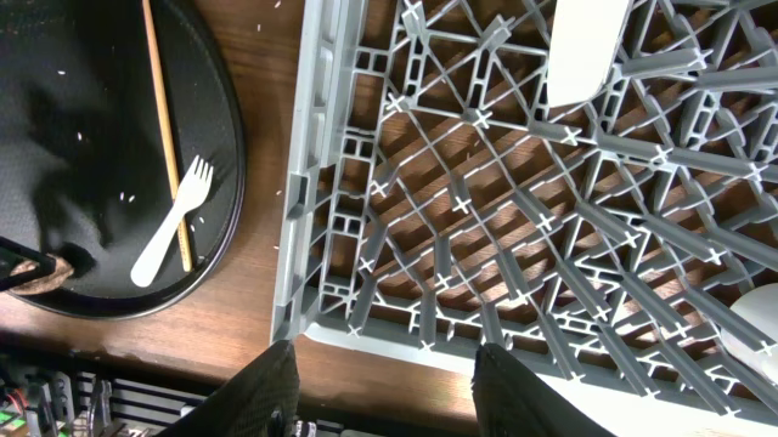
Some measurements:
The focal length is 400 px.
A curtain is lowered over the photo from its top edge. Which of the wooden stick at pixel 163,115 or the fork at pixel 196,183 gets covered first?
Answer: The wooden stick
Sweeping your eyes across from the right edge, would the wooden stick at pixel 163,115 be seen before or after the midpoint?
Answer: After
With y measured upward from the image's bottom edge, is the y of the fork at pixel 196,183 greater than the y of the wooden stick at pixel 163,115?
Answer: No
